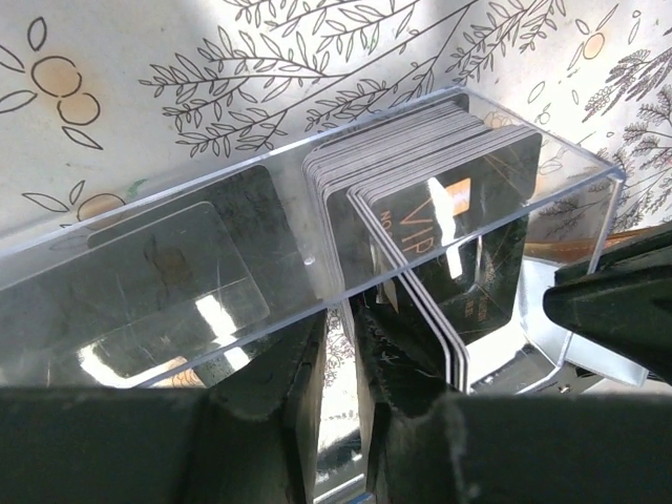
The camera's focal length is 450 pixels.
sensor-to-point (x=505, y=57) distance (centimeters): 15
depth of point (x=466, y=55) (centimeters): 14
point (x=44, y=319) distance to camera (centimeters): 14
nearer the camera, point (x=333, y=81) or point (x=142, y=48): point (x=142, y=48)
sensor-to-point (x=667, y=379) distance (centimeters): 12
point (x=309, y=23) z-depth (centimeters): 12
